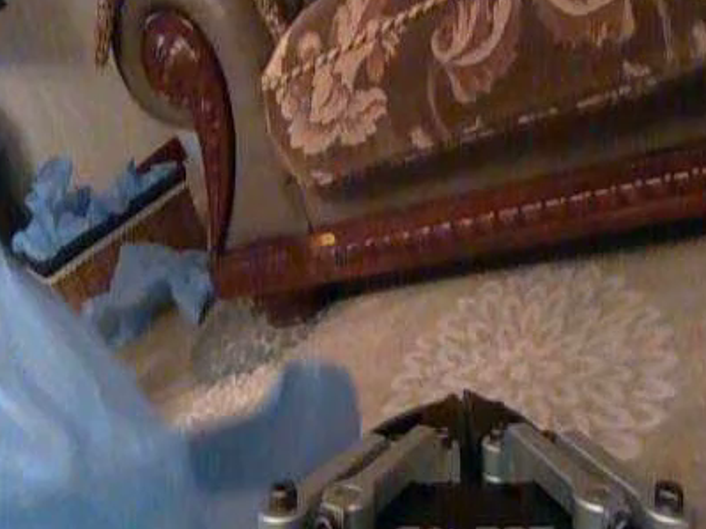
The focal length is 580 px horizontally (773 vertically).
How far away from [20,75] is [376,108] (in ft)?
6.197

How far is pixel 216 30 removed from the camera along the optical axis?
1.029m

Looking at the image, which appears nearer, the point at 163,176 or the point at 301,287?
the point at 301,287

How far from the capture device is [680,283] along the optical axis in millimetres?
843

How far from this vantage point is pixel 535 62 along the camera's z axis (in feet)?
2.449

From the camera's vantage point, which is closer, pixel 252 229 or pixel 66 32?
pixel 252 229

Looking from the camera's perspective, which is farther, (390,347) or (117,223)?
(117,223)

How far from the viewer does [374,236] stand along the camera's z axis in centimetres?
107.2

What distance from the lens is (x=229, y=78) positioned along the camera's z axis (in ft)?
3.467

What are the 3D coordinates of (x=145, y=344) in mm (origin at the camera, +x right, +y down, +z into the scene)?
(-503, 145, 1502)

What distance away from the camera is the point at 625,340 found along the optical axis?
2.683 feet

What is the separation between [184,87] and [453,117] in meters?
0.534

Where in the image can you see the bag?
[22, 448]

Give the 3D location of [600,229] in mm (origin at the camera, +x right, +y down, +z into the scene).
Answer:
(402, -43, 884)

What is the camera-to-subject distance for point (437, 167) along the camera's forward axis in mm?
964

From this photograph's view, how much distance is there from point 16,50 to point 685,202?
2.294m

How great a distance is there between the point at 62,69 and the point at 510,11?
204.6 centimetres

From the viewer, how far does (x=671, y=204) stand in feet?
2.681
